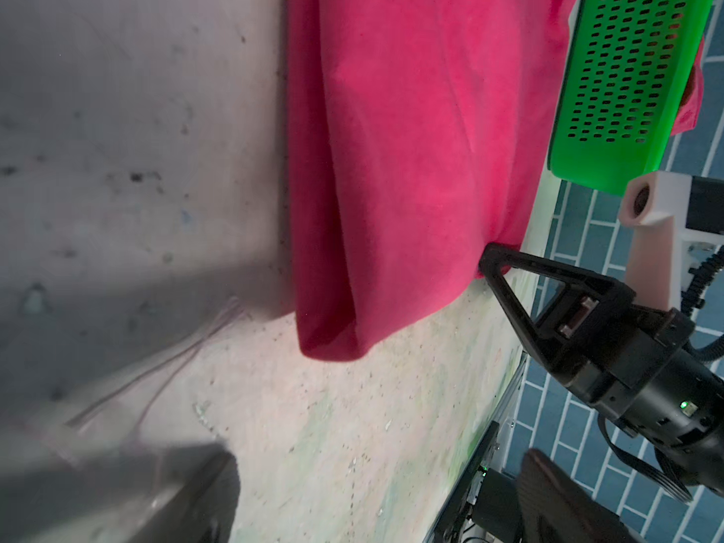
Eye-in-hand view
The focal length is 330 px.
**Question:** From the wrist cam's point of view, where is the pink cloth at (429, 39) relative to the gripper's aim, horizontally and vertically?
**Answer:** right 1.7 cm and up 10.1 cm

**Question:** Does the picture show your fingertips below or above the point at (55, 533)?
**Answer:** above

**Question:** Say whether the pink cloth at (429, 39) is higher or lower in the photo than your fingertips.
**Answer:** higher

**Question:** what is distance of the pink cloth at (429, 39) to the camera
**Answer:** 9.8 cm

